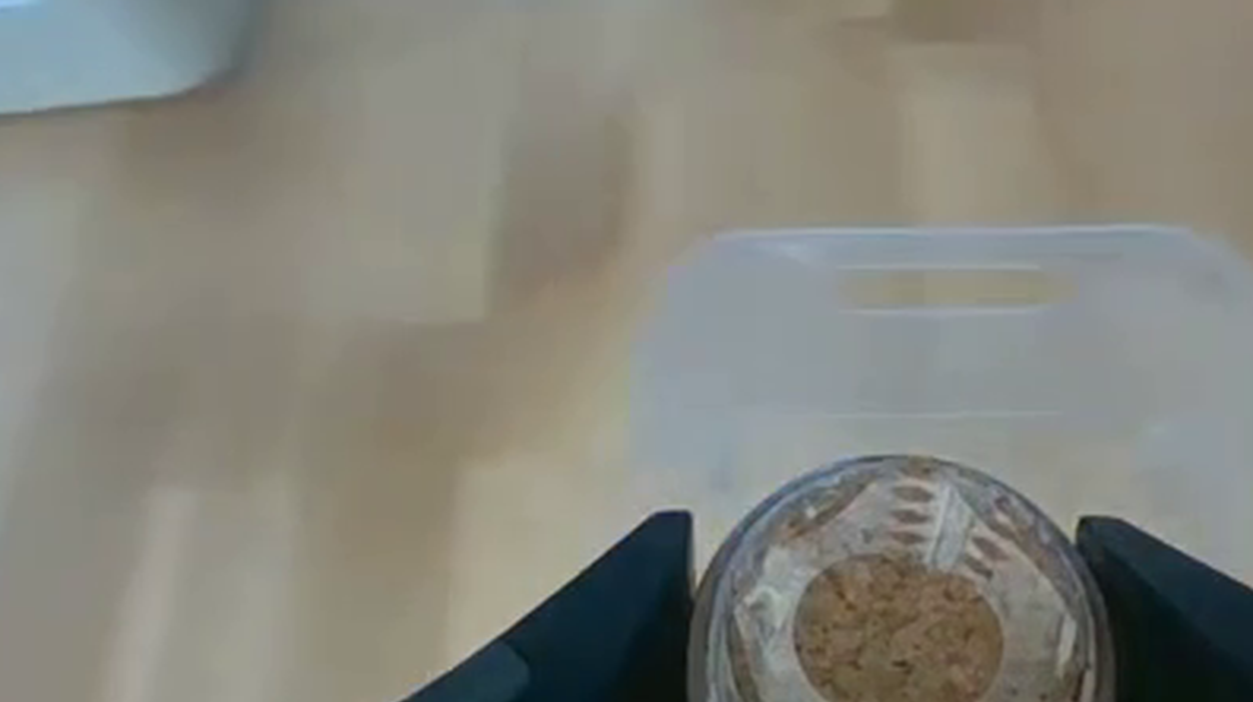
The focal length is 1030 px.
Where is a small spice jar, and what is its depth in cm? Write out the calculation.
Pixel: (900, 665)
Opposite edges: (691, 673), (1112, 673)
Size in the image = 1112 - 691 = 421 px
Real size ~ 3.7 cm
Depth = focal length * real size / size in the image = 1030 * 3.7 / 421 = 9.1 cm
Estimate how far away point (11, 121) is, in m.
0.370
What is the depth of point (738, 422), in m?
0.306
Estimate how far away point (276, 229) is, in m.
0.344
